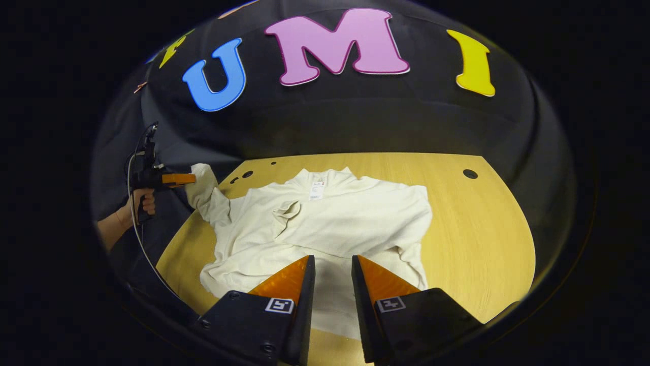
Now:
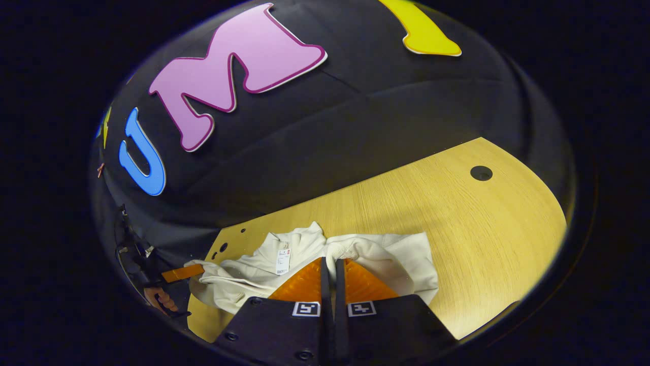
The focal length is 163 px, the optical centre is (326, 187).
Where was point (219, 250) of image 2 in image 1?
[241, 176]
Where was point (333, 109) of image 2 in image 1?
[396, 100]
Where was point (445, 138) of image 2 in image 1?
[453, 145]
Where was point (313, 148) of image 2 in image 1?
[371, 117]
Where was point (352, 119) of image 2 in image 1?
[403, 110]
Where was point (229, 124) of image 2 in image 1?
[326, 80]
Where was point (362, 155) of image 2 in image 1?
[397, 134]
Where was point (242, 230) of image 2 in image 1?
[273, 162]
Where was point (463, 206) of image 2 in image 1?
[450, 184]
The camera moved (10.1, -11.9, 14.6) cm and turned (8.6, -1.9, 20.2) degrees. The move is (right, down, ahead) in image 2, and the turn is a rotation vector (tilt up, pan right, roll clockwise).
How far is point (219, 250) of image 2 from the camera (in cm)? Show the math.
In image 1: (241, 176)
Lens distortion: too large to triangulate
Depth ≈ 51.4 cm
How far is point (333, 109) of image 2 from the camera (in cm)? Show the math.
In image 1: (396, 100)
Lens distortion: too large to triangulate
Depth ≈ 26.9 cm
